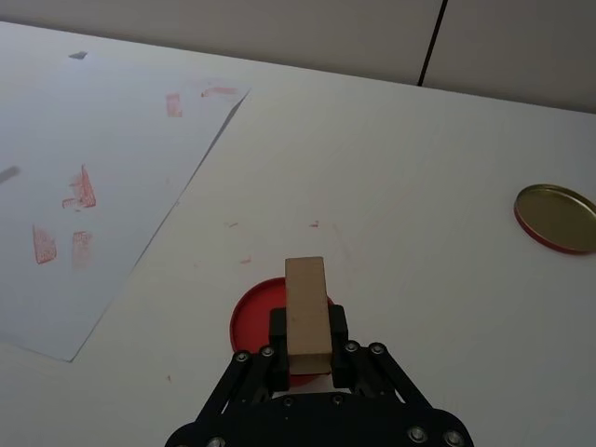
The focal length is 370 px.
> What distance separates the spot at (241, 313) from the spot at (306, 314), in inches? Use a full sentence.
In the real scene, the spot at (241, 313) and the spot at (306, 314) are separated by 2.7in, point to point.
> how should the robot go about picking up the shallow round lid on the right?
grip it gently by its raised rim so it doesn't slip or bend.
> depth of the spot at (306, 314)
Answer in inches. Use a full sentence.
The estimated depth of the spot at (306, 314) from the camera is 6.2in.
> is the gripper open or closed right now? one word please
closed
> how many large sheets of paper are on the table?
just one
